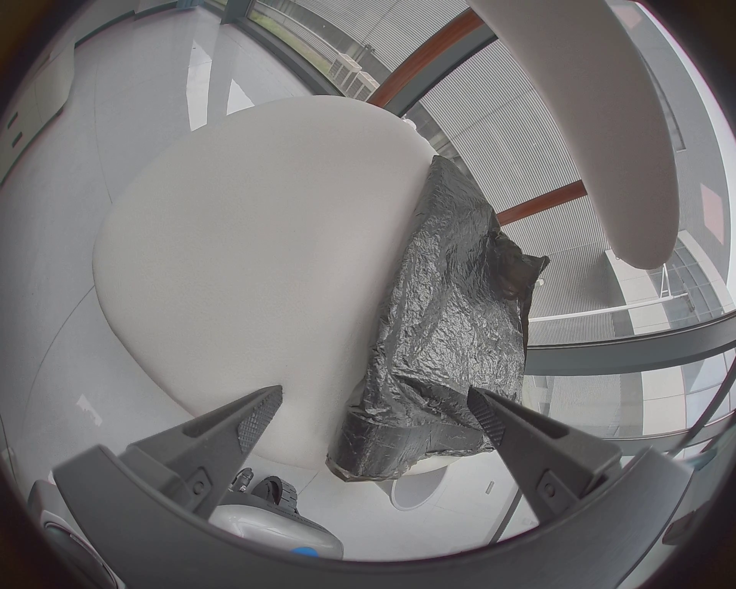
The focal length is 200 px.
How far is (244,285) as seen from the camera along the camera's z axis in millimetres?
92

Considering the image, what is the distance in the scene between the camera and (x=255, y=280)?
95mm

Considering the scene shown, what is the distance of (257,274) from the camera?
0.315 ft

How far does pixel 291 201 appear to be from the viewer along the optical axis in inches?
4.40

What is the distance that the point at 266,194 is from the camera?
10.5 cm

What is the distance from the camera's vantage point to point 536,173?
0.515m

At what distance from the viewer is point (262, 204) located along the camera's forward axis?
0.337ft

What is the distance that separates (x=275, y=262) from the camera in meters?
0.102

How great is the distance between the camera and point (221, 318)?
84mm
